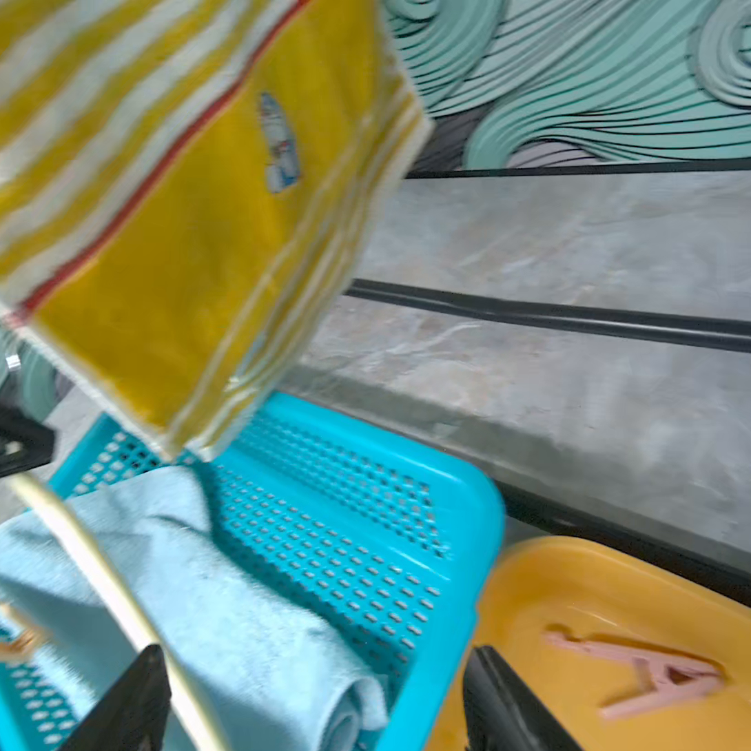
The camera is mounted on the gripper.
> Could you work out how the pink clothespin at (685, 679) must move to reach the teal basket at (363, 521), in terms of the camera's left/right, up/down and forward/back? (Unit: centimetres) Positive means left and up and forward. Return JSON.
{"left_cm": 15.3, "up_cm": 5.1, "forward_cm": 11.4}
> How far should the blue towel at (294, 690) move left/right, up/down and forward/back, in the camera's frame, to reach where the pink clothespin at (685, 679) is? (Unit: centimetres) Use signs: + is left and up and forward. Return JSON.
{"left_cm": -20.4, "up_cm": 3.6, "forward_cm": -5.4}
